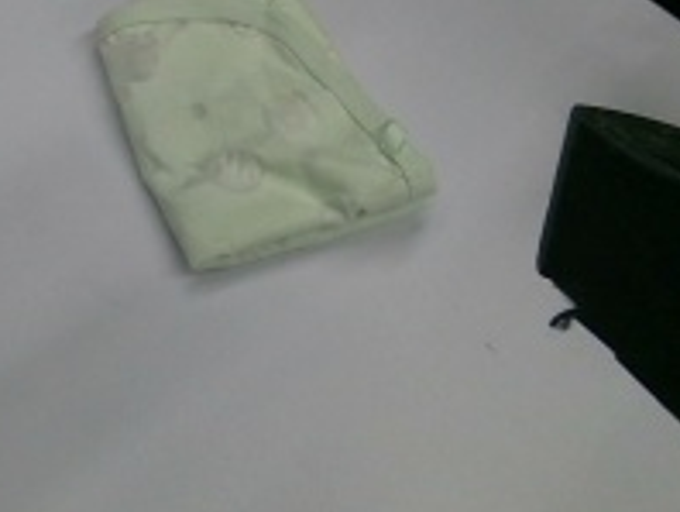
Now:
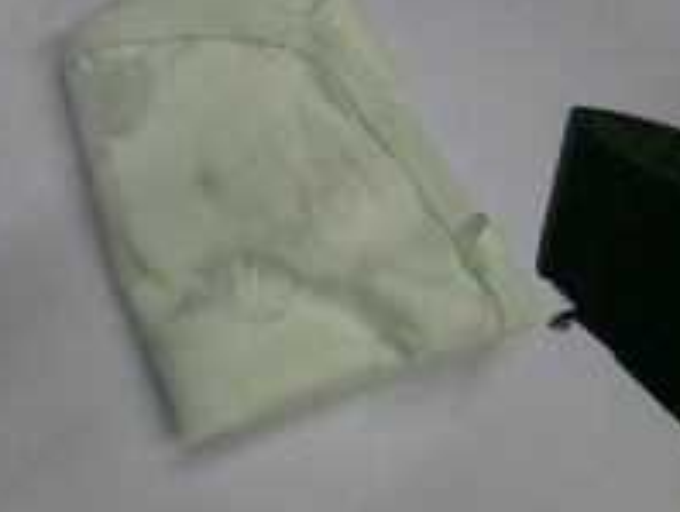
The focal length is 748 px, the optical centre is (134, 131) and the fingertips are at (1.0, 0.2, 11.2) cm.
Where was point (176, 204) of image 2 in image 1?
[179, 124]
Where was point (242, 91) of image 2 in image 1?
[221, 53]
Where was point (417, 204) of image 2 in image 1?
[347, 118]
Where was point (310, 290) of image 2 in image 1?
[274, 174]
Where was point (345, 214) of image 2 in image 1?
[296, 126]
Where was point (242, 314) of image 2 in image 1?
[227, 187]
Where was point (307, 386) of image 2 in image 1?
[275, 232]
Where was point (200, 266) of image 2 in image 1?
[197, 162]
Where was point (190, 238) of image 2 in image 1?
[189, 145]
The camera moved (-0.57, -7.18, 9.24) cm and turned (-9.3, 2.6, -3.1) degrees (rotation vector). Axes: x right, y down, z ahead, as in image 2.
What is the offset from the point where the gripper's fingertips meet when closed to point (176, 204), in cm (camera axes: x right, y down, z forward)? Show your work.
In image 1: (179, 124)
Lens distortion: small
With the camera's turn undone = (179, 124) rotated by (9.3, -2.6, 3.1) degrees = (149, 3)
Shift in y = 3 − 204 = -201 px
Pixels from centre = 3 − 131 = -128 px
Depth = (focal length × move down − pixels from centre × move ahead) / shift = (748 × (-7.18) − (-128) × 9.24) / (-201) = (-5370.64 − (-1182.72)) / (-201) = -4187.92 / (-201) = 20.8 cm
Right of the camera = (x − centre x) × depth / focal length = (176 − 134) × 20.8 / 748 = 1.2 cm
Down from the camera = (y − centre y) × depth / focal length = (204 − 131) × 20.8 / 748 = 2.0 cm
From the fingertips = (right, down, depth) − fingertips = (1.2, 2.0, 20.8) − (1.0, 0.2, 11.2) = (0.2, 1.8, 9.6) cm
Between the fingers? no
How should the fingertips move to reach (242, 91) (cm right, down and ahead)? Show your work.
In image 1: (221, 53)
Lens distortion: small
With the camera's turn undone = (221, 53) rotated by (9.3, -2.6, 3.1) degrees = (196, -68)
Shift in y = -68 − 91 = -159 px
Pixels from centre = -68 − 131 = -199 px
Depth = (focal length × move down − pixels from centre × move ahead) / shift = (748 × (-7.18) − (-199) × 9.24) / (-159) = (-5370.64 − (-1838.76)) / (-159) = -3531.88 / (-159) = 22.2 cm
Right of the camera = (x − centre x) × depth / focal length = (242 − 134) × 22.2 / 748 = 3.2 cm
Down from the camera = (y − centre y) × depth / focal length = (91 − 131) × 22.2 / 748 = -1.2 cm
From the fingertips = (right, down, depth) − fingertips = (3.2, -1.2, 22.2) − (1.0, 0.2, 11.2) = (2.2, -1.4, 11.0) cm
Between the fingers? no
